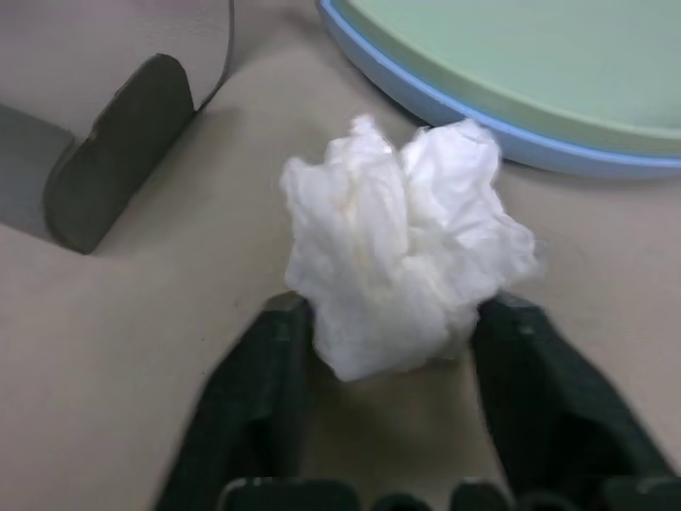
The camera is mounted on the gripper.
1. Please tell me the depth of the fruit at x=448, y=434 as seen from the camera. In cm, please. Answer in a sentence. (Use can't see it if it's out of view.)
can't see it
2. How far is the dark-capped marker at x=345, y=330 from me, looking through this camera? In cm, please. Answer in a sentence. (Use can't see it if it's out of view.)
can't see it
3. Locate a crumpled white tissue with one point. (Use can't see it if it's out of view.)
x=404, y=245
